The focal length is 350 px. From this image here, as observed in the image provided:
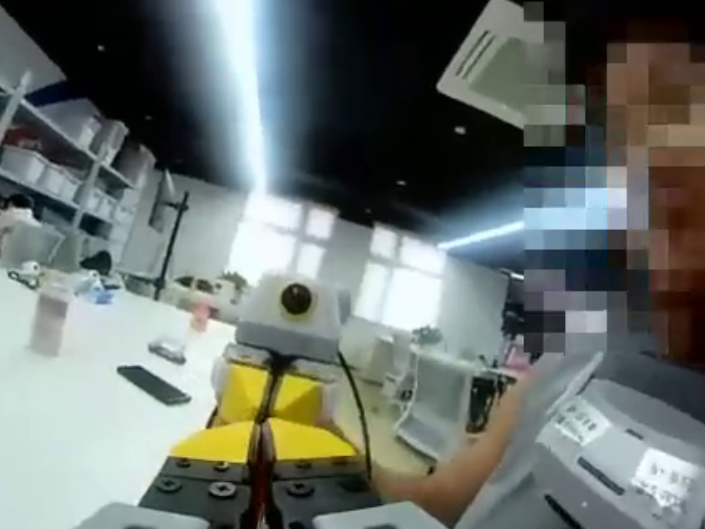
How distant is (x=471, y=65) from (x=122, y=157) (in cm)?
410.2

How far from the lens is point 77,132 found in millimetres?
2388

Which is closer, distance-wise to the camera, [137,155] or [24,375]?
[24,375]

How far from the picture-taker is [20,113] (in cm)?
163.8

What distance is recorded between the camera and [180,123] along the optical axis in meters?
3.411

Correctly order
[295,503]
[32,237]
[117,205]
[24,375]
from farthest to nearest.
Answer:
[117,205], [32,237], [24,375], [295,503]

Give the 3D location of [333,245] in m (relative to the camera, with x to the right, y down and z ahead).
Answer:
(-0.266, -0.265, 4.886)

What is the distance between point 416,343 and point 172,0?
175.53 inches

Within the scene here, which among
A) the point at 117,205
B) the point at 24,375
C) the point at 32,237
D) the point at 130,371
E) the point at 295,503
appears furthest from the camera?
the point at 117,205

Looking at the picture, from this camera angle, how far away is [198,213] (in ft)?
15.214

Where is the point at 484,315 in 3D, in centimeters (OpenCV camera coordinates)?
(203.7, 75.0, 503.0)

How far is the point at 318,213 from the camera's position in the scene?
16.285ft

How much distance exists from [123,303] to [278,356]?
146.1cm

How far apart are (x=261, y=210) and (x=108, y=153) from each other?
230.5 centimetres

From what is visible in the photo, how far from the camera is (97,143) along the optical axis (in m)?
2.773

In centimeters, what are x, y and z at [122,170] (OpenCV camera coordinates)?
(-288.5, -123.0, 365.6)

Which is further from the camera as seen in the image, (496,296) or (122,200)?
(496,296)

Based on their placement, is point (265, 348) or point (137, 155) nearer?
point (265, 348)

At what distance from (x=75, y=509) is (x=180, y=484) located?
31.6 cm

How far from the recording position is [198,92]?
2.775m

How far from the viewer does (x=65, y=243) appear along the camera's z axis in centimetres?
184.7

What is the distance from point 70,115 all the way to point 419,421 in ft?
13.281

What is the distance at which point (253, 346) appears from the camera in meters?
0.252
